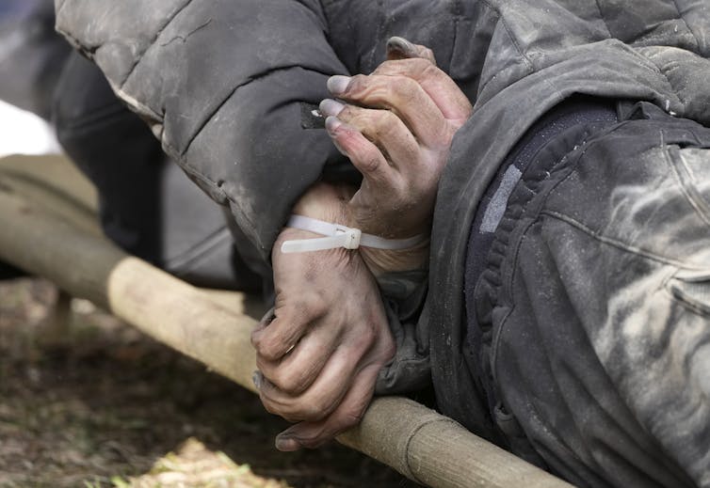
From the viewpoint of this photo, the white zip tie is 111.2 cm away.
